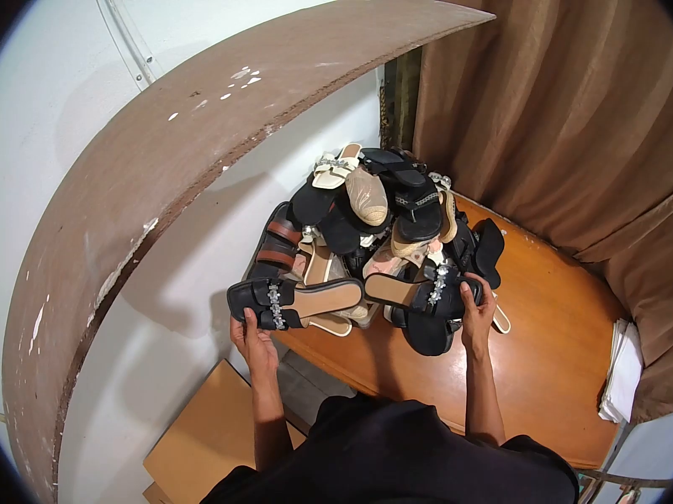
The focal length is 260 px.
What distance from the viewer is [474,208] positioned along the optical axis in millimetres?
855

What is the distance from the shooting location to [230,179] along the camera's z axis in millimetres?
492

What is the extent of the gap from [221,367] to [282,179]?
0.660 metres

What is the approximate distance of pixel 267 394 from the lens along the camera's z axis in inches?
15.81

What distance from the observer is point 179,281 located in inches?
19.96

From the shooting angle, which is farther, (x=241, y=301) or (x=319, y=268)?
(x=319, y=268)

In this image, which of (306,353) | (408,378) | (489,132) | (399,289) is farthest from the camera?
(306,353)

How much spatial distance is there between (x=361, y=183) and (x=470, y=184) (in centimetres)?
47.0

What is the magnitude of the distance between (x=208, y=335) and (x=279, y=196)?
47.2 cm

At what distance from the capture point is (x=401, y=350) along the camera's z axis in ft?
2.319

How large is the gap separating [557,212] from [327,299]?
0.800 metres

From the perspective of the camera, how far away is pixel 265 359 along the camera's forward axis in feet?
1.373

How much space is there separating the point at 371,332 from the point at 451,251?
33.3 cm

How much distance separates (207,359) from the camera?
0.737 m

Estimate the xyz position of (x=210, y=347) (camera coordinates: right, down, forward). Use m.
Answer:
(-0.413, 0.310, 0.732)

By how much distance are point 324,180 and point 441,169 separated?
0.534m

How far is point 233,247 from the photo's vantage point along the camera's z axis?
61.7 cm

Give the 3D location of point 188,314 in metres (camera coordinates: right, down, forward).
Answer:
(-0.384, 0.163, 0.578)

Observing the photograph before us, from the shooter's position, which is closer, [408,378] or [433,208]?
[433,208]

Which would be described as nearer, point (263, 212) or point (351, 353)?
point (263, 212)

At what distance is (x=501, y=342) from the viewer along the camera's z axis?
2.134ft

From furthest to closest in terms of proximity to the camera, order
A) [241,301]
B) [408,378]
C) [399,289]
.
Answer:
[408,378] → [399,289] → [241,301]

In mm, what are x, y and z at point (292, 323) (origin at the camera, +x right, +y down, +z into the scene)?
(-77, 125, 437)
